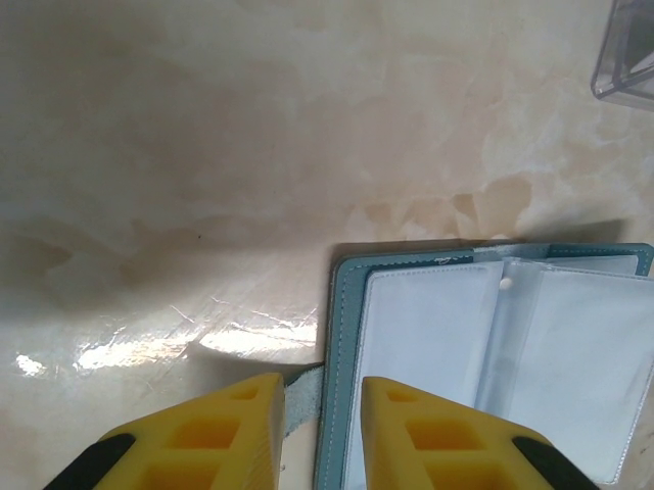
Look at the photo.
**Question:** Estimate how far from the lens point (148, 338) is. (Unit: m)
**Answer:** Point (148, 338) sits about 0.116 m away.

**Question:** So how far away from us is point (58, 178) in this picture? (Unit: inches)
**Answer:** 3.8 in from the camera.

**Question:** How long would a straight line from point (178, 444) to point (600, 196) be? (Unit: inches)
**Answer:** Best guess: 7.7 in.

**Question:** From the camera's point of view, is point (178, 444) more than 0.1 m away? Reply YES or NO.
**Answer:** NO

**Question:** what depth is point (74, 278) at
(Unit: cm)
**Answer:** Point (74, 278) sits about 10.3 cm away.

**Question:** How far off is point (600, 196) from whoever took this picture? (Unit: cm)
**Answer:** Point (600, 196) sits about 17.9 cm away.

